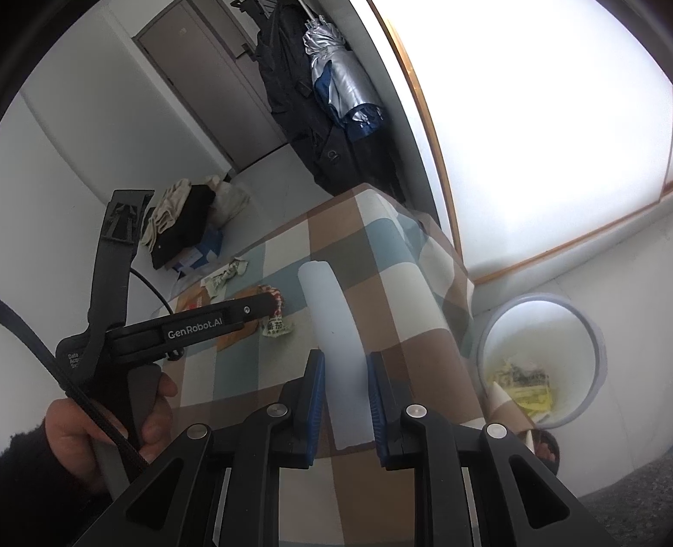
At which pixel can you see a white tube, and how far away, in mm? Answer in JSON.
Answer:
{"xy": [335, 336], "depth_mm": 131}

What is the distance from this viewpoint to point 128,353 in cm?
10.3

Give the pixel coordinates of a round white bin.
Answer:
(598, 336)

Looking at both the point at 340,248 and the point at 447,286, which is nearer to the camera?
the point at 340,248

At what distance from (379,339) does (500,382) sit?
42.4 cm

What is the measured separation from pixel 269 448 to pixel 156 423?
5.04 inches

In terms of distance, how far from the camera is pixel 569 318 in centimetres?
28.6

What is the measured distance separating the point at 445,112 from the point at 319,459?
35.7 cm

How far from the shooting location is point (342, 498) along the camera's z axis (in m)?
0.121

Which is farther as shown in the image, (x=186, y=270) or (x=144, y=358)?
(x=186, y=270)

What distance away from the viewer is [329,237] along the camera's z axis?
10.86 inches

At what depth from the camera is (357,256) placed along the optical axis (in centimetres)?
23.8

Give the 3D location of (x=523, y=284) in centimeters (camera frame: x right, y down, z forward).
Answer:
(43.4, 1.9, 50.6)

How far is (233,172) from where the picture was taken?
242.7 cm

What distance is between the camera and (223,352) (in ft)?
0.826

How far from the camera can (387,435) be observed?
0.065m

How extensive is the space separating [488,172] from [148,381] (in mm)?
431

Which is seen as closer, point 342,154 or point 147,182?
point 342,154

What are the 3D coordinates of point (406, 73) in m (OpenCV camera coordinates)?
(0.072, -0.214, 0.217)
